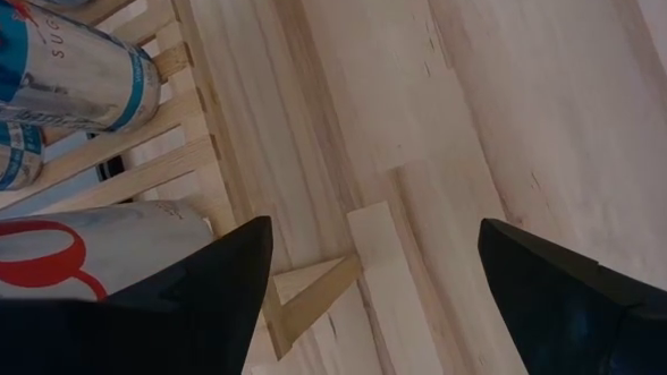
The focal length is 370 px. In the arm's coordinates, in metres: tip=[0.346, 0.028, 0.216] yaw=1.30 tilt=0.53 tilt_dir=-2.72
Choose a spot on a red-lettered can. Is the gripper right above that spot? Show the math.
Red-lettered can: pixel (89, 261)
Spot straight below the gripper: (456, 208)
Error right in the picture ≈ -0.095 m
Error up in the picture ≈ -0.008 m
Picture right, in the arm's axes = (cos(yaw), sin(yaw)) = (cos(1.30), sin(1.30)) = (0.267, 0.964)
Picture up, in the arm's axes = (-sin(yaw), cos(yaw)) = (-0.964, 0.267)
Move = error right × picture right + error up × picture up = -0.095 × (0.267, 0.964) + (-0.008) × (-0.964, 0.267) = (-0.018, -0.094) m
Goal = tip + move = (0.346, 0.028) + (-0.018, -0.094) = (0.328, -0.066) m
Length of the move = √((-0.018)² + (-0.094)²) = 0.096 m
Lined up (within 0.02 m)? 0.096 ≥ 0.02, so no
